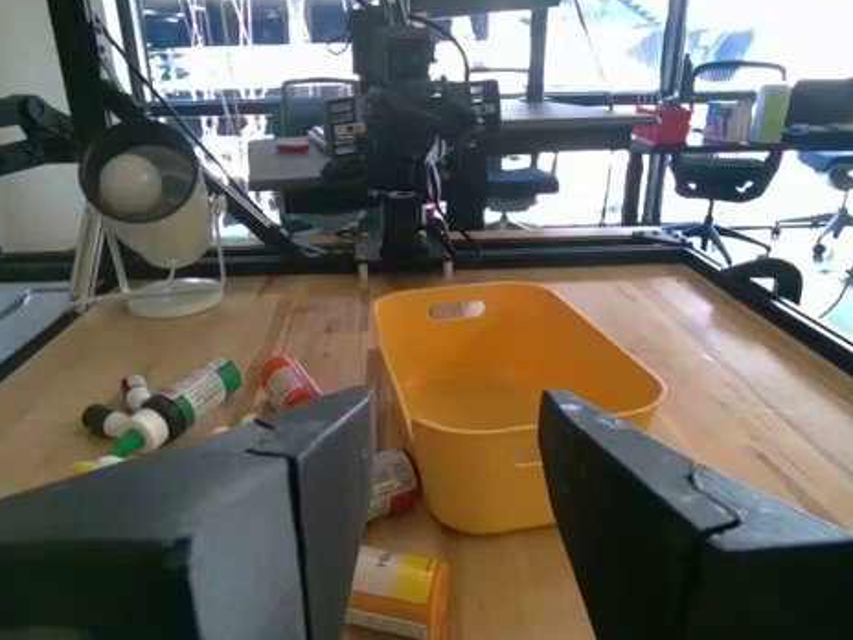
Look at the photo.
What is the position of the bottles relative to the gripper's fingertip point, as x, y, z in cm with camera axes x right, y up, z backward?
(-17.5, -4.5, -31.2)

